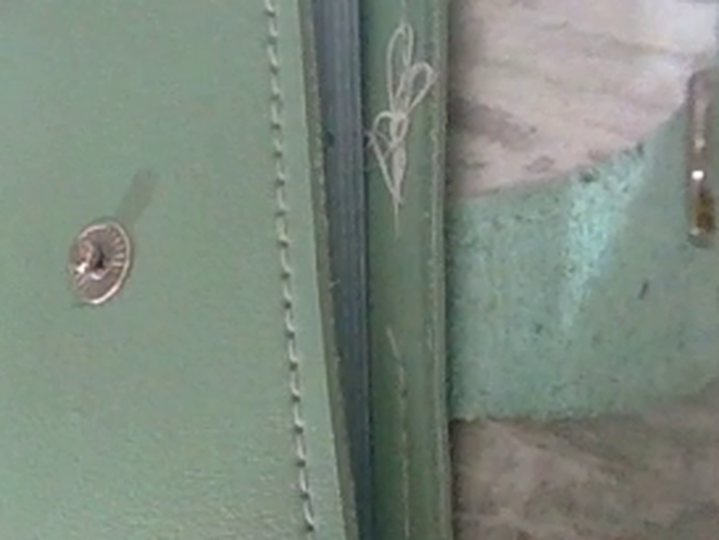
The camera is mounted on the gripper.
* **the spot at pixel (717,72) depth from viewpoint:** 9.3 cm
* **line length the spot at pixel (46,435) to the spot at pixel (351,172):** 4.4 cm
* **larger camera distance the spot at pixel (77,56) or the spot at pixel (593,317):** The spot at pixel (77,56)
* **camera-to-spot at pixel (570,64) distance:** 10.1 cm
* **depth of the spot at pixel (351,172):** 10.6 cm
* **est. distance the spot at pixel (717,72) to the spot at pixel (77,56):** 6.8 cm
* **estimated depth of the spot at pixel (46,435):** 11.1 cm
* **sensor-to-spot at pixel (217,280) distance:** 10.0 cm
